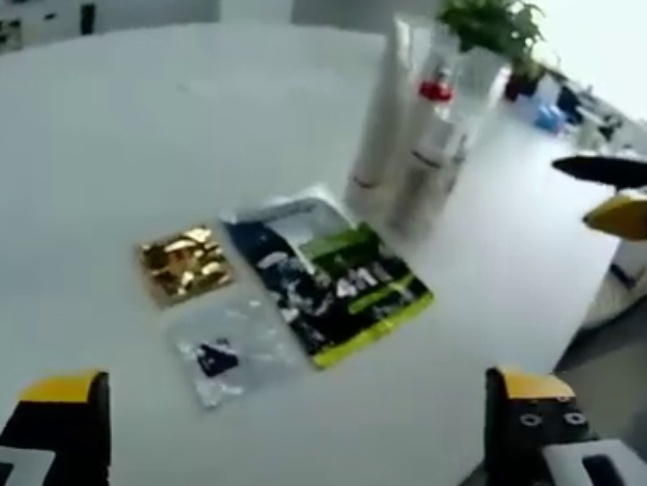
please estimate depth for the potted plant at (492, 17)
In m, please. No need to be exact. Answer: That's 0.80 m.
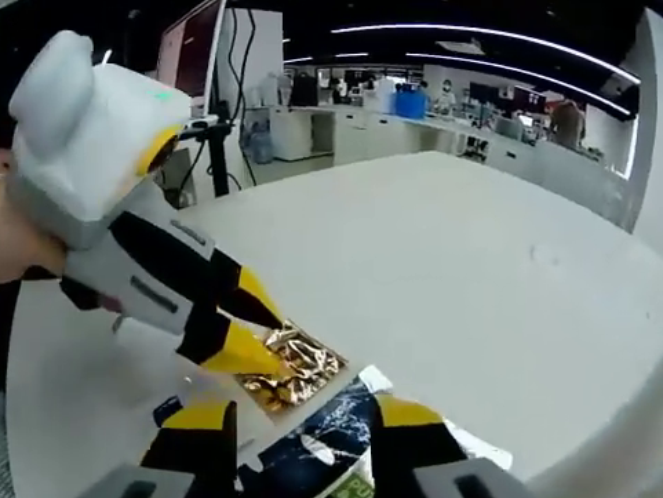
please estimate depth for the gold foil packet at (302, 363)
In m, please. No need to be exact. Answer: That's 0.19 m.
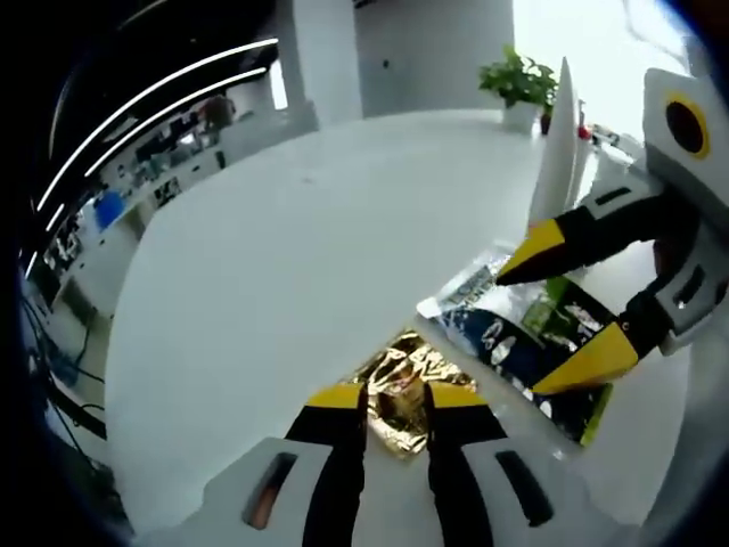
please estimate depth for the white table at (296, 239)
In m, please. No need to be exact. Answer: That's 0.25 m.
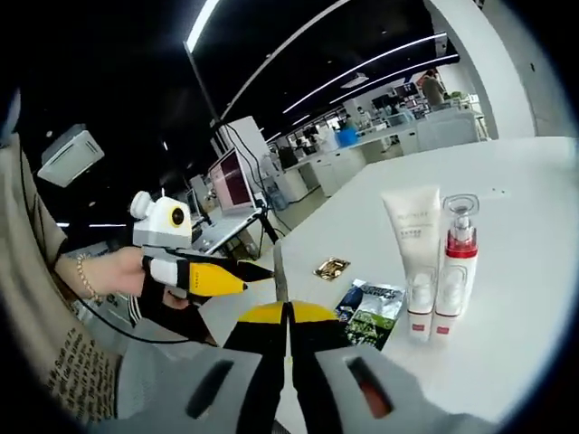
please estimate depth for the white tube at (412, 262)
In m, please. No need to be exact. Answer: That's 0.17 m.
